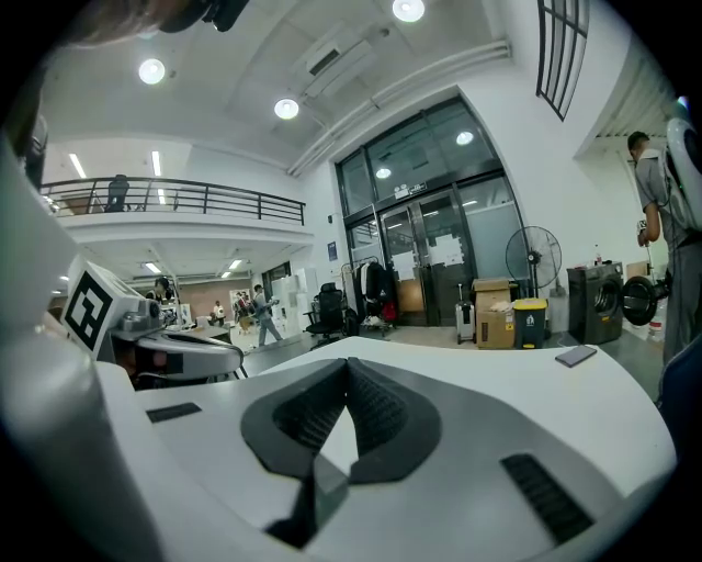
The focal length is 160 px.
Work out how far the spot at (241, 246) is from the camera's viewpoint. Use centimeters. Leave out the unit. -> 373.4
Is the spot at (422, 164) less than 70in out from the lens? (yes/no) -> no
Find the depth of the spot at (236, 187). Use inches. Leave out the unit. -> 127.9
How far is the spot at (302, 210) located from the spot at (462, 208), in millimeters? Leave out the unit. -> 4150
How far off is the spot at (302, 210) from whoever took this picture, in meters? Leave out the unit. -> 4.679
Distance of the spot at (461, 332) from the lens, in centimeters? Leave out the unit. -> 193.7
